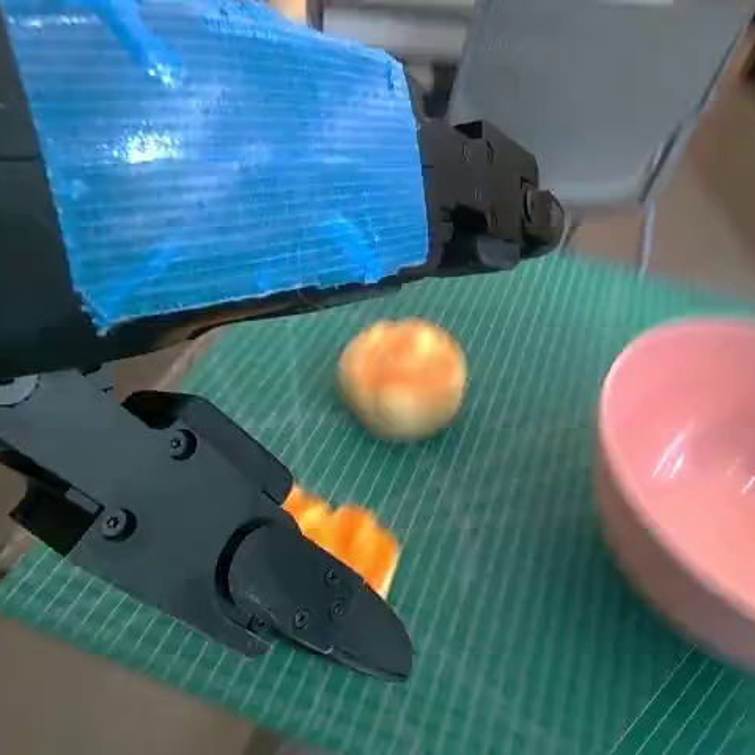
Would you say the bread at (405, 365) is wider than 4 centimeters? Yes.
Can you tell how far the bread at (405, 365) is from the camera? 36.2 centimeters.
